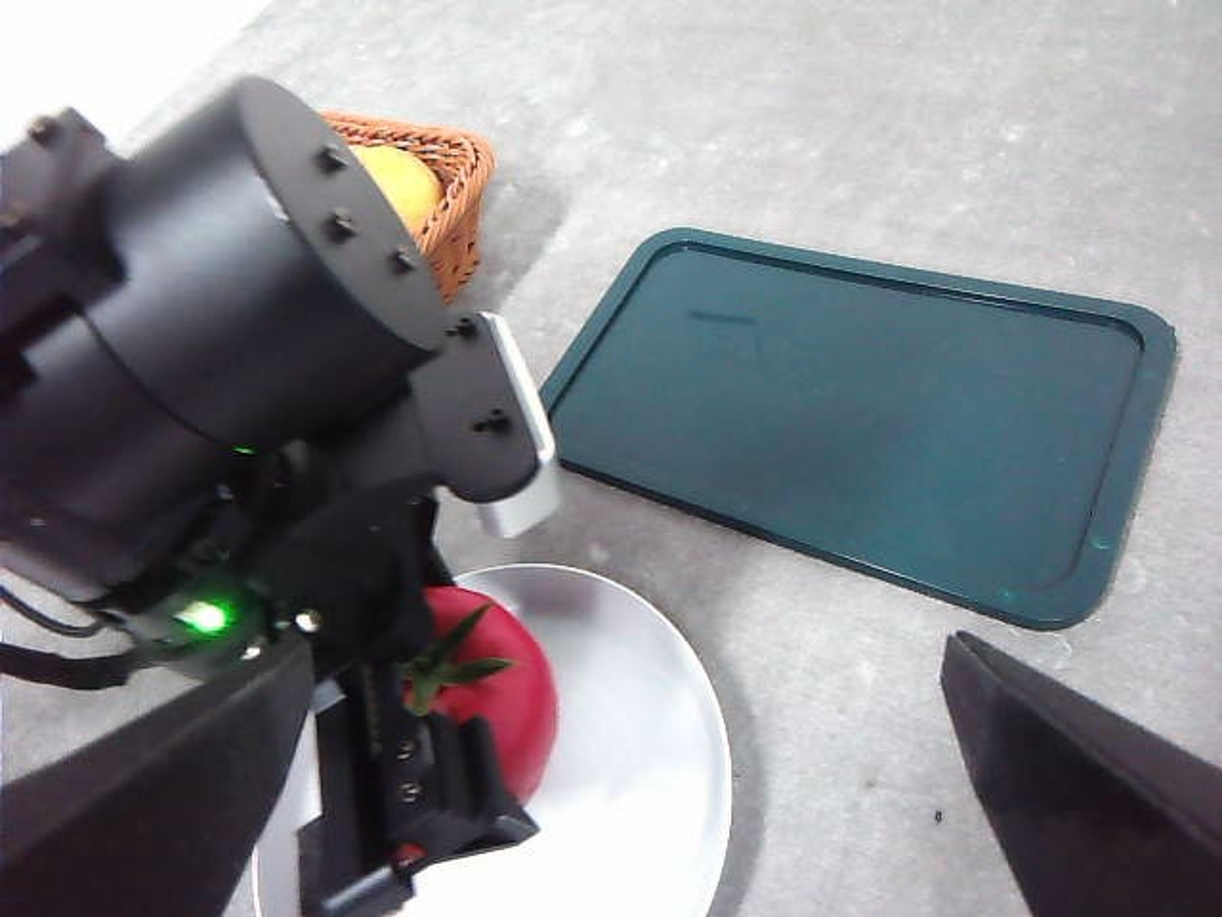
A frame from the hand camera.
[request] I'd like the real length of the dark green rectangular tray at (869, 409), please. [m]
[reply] It's 0.267 m long.
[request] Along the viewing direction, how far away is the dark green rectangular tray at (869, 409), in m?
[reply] Close to 0.389 m.
